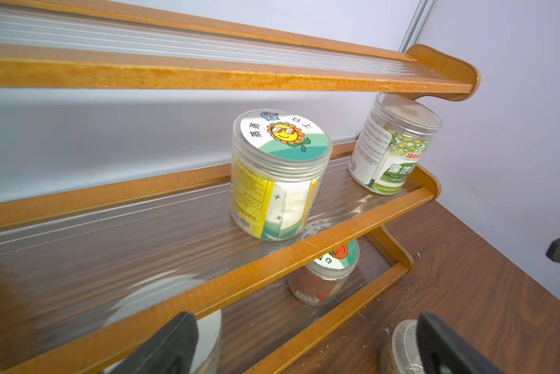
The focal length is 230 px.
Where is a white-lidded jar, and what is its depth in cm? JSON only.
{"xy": [281, 146], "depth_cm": 18.0}
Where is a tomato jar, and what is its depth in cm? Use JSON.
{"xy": [317, 280], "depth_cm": 28.7}
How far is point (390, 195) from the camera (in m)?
0.32
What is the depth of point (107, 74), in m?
0.09
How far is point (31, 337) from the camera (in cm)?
12.7
